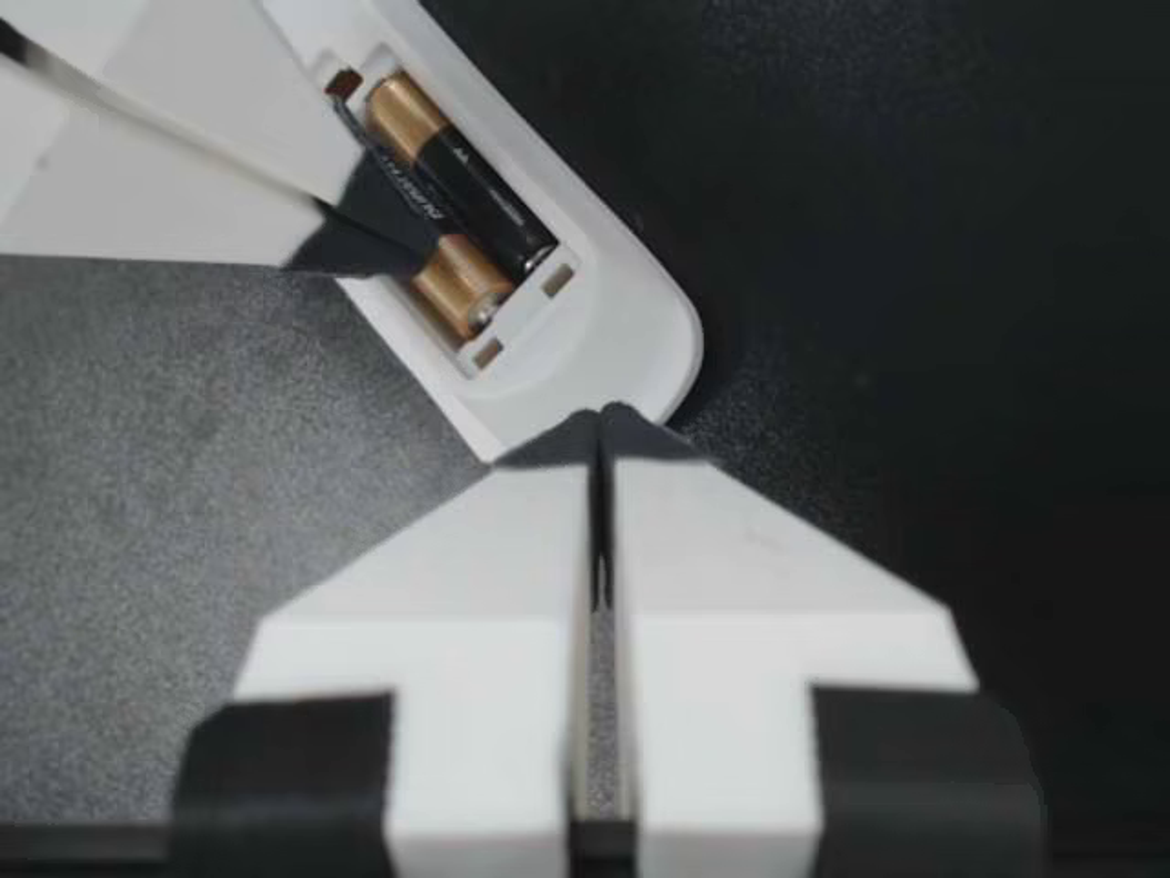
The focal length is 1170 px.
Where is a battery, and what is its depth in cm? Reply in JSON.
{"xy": [408, 119], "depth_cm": 23.1}
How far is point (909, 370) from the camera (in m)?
0.22
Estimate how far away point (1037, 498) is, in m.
0.21
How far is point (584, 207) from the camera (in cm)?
22.5
